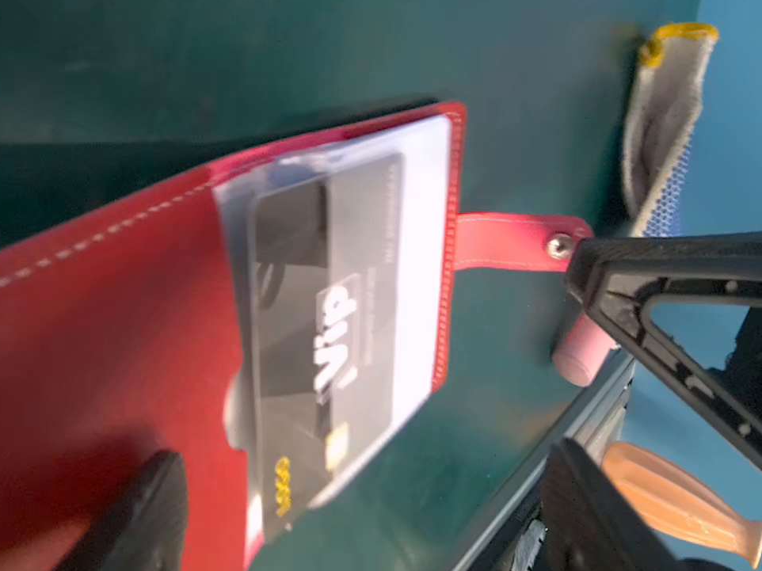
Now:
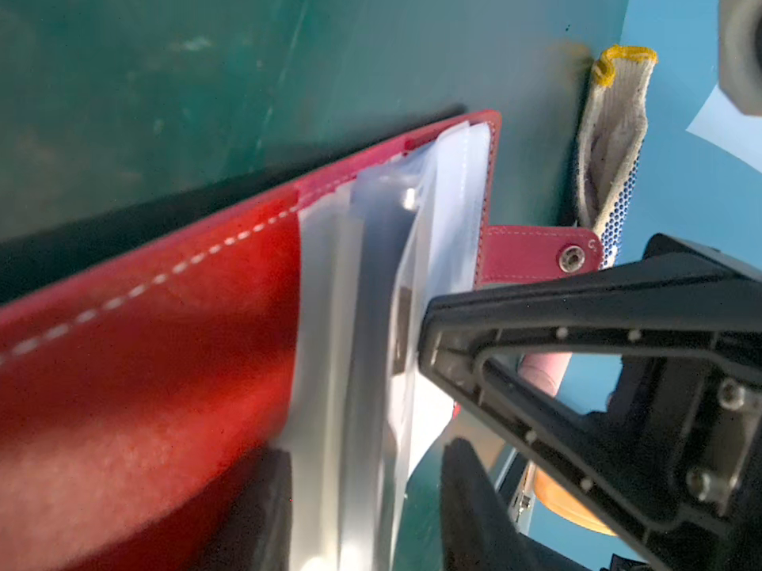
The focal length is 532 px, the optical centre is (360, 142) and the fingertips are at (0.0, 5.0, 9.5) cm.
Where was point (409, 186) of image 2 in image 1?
[336, 177]
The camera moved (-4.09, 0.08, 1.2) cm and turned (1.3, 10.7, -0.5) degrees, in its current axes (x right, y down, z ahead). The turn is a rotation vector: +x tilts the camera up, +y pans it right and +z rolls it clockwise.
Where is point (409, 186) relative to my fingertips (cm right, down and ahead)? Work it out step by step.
Same point in image 1: (336, 177)
Lens distortion: small
Without the rotation = (336, 177) rotated by (-1.3, -10.7, 0.5) degrees = (234, 190)
Disparity in x = 234 − 409 = -175 px
Pixels from centre = 234 − 360 = -126 px
Depth = (focal length × move right − pixels from centre × move ahead) / disparity = (532 × (-4.09) − (-126) × 1.2) / (-175) = (-2175.88 − (-151.2)) / (-175) = -2024.68 / (-175) = 11.6 cm
Right of the camera = (x − centre x) × depth / focal length = (409 − 360) × 11.6 / 532 = 1.1 cm
Down from the camera = (y − centre y) × depth / focal length = (186 − 142) × 11.6 / 532 = 1.0 cm
From the fingertips = (right, down, depth) − fingertips = (1.1, 1.0, 11.6) − (0.0, 5.0, 9.5) = (1.1, -4.0, 2.1) cm
Between the fingers? no
